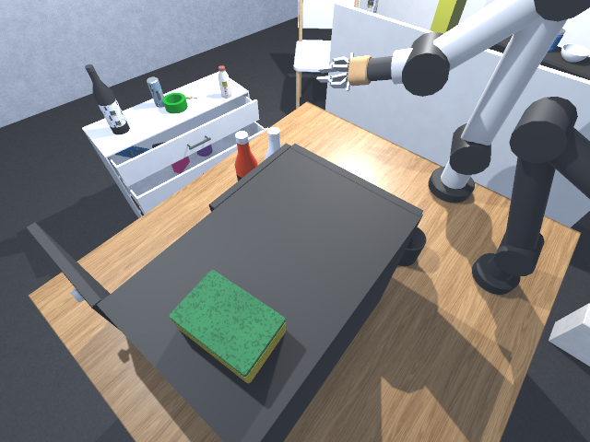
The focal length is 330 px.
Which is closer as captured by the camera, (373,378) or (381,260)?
(381,260)

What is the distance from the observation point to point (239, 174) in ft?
2.802

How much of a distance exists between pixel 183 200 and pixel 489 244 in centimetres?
85.7

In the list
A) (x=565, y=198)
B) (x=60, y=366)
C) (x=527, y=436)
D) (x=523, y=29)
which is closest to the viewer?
(x=523, y=29)

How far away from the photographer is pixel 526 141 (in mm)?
524

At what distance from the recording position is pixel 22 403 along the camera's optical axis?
4.603 feet

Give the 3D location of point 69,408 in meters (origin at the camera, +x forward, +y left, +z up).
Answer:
(1.393, 0.960, -0.799)

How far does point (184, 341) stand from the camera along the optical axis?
0.393 m

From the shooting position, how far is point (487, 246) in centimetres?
86.6

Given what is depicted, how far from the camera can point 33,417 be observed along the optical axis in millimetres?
1372

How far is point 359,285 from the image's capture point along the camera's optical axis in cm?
43.7

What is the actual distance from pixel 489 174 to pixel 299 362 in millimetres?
1043

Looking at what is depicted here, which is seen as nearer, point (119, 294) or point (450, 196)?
point (119, 294)

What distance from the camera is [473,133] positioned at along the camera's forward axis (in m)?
0.803

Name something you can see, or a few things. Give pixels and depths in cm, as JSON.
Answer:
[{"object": "sponge", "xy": [230, 324], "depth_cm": 36.4}]

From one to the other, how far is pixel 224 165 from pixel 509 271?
2.707 feet

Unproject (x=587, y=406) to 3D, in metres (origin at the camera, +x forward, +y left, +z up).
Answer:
(1.400, -1.254, -0.796)

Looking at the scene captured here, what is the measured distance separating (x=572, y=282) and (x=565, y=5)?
1726 mm
